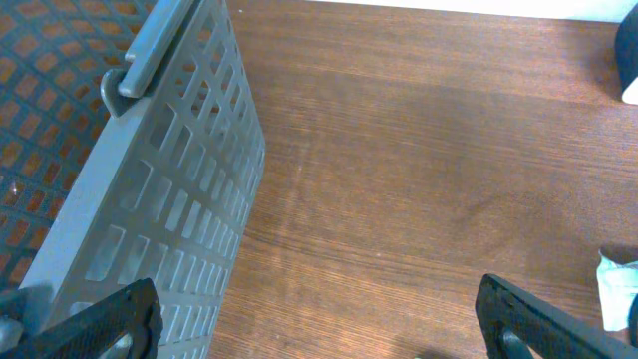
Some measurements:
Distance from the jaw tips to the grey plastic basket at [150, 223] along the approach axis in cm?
~8.7 centimetres
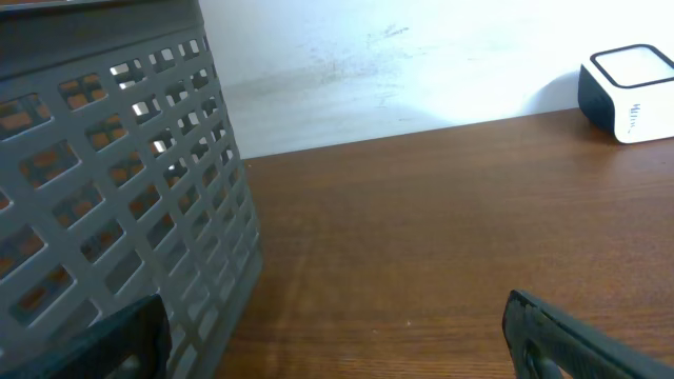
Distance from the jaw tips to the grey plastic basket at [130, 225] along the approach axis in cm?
~9.8 centimetres
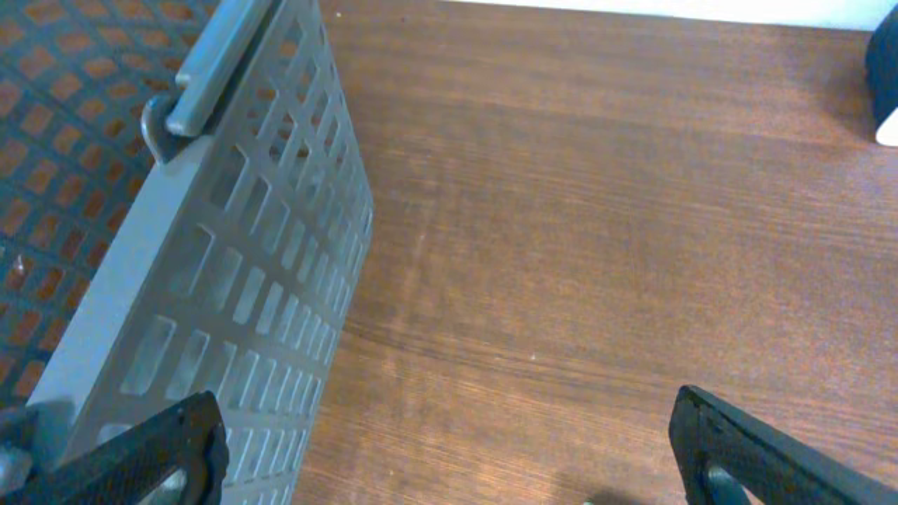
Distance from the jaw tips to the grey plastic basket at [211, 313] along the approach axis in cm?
~8.7 centimetres
